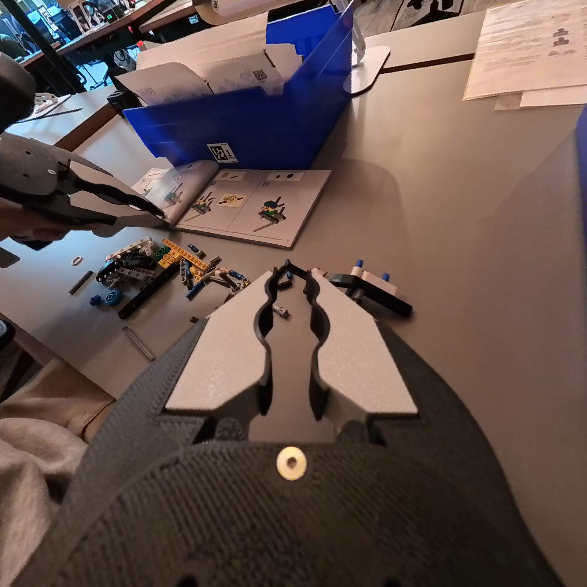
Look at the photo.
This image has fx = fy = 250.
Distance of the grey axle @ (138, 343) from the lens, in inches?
10.0 in.

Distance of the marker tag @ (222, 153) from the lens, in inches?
14.2 in.

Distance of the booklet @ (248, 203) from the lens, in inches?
12.7 in.

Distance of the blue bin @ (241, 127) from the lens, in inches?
12.1 in.

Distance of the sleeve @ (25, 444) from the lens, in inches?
8.3 in.

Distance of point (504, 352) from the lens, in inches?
6.4 in.

